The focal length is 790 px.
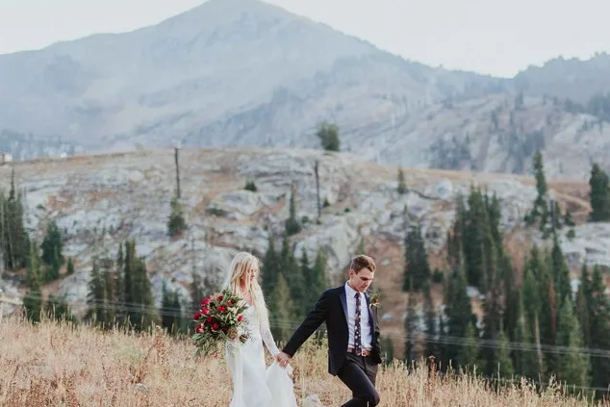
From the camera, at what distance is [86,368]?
36.2 feet

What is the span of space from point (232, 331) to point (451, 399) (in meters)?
5.15

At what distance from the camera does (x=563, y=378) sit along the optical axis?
77581 millimetres

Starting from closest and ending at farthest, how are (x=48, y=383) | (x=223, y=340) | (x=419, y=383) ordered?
(x=223, y=340)
(x=48, y=383)
(x=419, y=383)

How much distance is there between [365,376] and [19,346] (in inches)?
266

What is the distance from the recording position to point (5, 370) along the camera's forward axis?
33.8 ft

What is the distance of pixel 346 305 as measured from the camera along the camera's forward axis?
819cm

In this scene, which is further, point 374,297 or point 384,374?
point 384,374

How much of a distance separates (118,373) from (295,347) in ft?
12.0

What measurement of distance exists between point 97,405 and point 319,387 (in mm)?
4447

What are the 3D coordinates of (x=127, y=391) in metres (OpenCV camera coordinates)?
(-2.13, 2.26, 9.54)

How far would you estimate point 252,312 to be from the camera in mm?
8129

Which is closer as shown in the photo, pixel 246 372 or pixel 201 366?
pixel 246 372

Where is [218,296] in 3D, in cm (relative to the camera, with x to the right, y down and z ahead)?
(-86, 94, 792)

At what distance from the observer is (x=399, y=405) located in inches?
422

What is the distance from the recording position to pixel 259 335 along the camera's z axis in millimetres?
8138

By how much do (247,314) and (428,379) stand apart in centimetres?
615

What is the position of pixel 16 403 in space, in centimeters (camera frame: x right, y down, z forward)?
(-302, 211, 837)

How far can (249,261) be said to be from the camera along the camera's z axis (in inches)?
323

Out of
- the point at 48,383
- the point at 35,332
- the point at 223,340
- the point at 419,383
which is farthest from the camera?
the point at 35,332

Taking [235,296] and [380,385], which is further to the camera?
[380,385]

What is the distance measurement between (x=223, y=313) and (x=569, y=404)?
22.9 feet

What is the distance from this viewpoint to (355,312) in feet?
26.8
